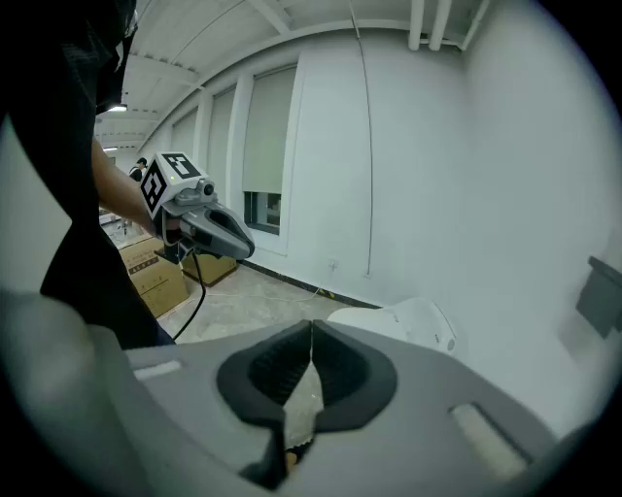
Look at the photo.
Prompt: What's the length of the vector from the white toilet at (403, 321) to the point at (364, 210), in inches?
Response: Around 34.5 in

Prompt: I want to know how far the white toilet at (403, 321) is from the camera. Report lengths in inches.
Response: Around 27.3 in

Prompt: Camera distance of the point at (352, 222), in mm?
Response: Around 1245 mm

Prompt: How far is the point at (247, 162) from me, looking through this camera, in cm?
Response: Around 164.4 cm

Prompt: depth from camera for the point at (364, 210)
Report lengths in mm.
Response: Around 1171 mm

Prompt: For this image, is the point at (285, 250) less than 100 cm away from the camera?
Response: No

